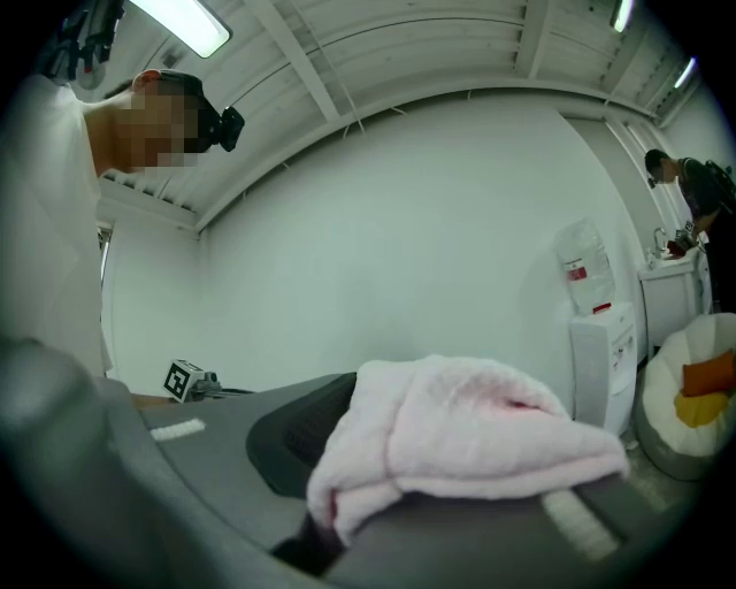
[request] the depth at the surface at (377,216)? Report lengths in m. Digits only.
[reply] 1.05
[request] Depth estimate for the surface at (477,181), please. Report lengths in m. Digits only.
[reply] 0.88
[request] which of the surface at (309,174) and the surface at (389,307) does the camera see from farther away
[reply] surface at (309,174)
[request] Measure the straight-line distance from the surface at (511,306) to the surface at (261,147). Report lengths in m. Digits only.
[reply] 2.19
